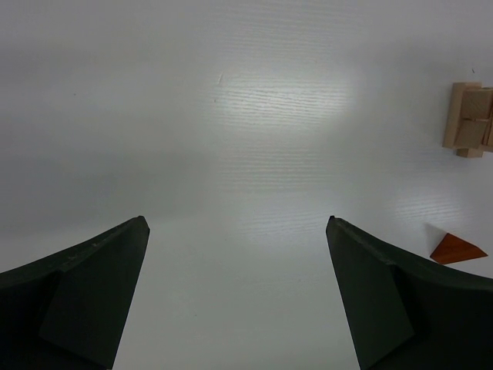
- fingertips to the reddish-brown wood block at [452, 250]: 37 centimetres
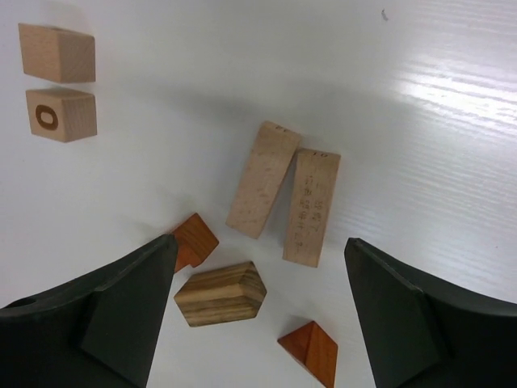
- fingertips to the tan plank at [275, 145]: 7 centimetres
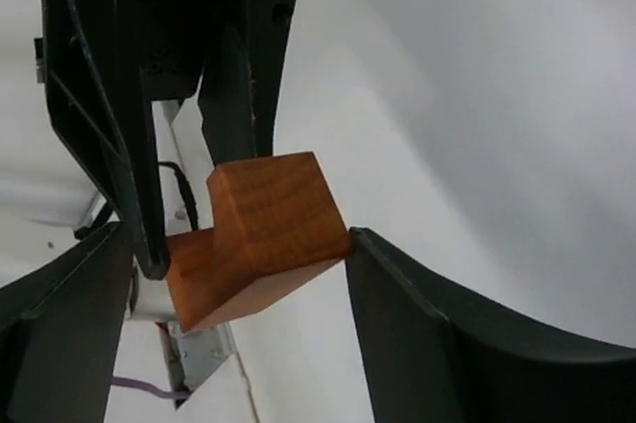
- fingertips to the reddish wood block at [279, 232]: 2 centimetres
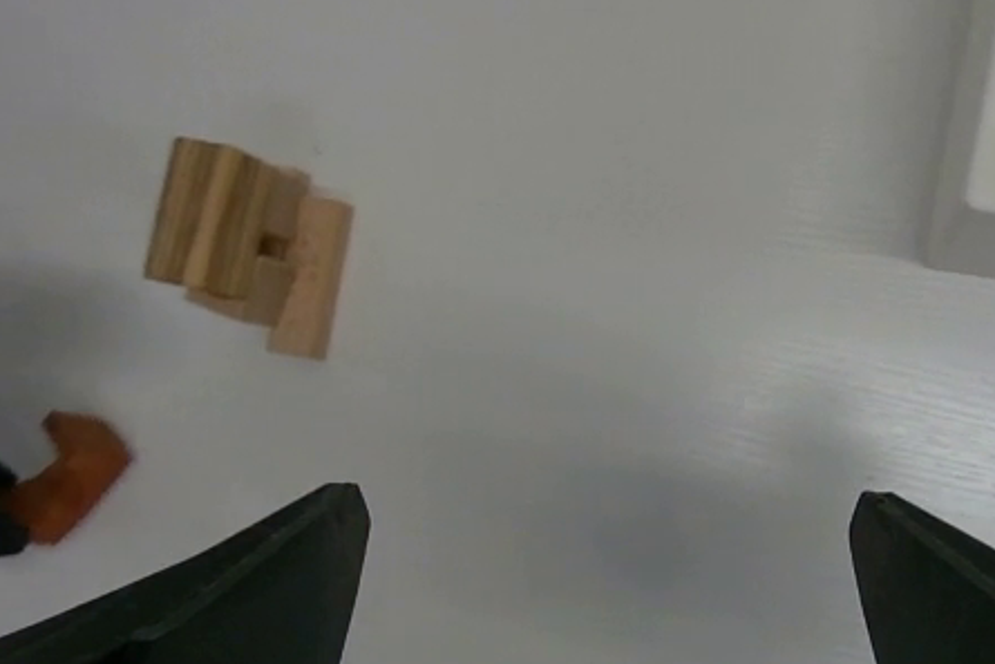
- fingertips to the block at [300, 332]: 30 centimetres
